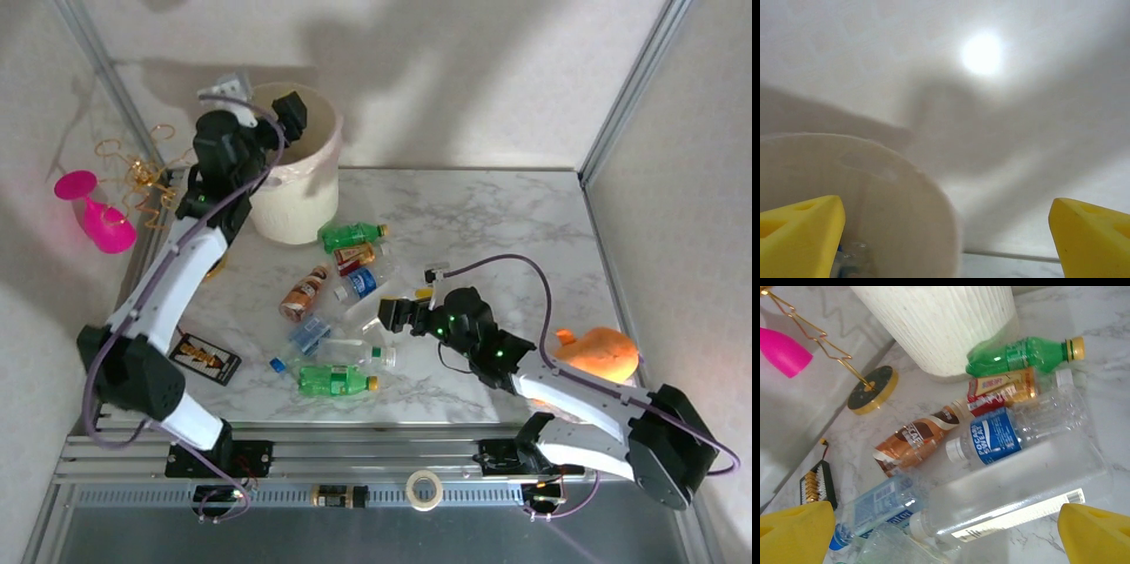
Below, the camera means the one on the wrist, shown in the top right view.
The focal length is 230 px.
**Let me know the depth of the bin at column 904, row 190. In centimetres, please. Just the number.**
34.5

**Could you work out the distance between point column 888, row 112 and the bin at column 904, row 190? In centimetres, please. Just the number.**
12.4

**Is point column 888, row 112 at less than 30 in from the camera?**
Yes

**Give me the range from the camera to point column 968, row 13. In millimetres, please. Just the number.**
292

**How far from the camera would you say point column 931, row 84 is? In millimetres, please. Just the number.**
341

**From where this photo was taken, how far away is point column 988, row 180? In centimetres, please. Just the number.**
47.9

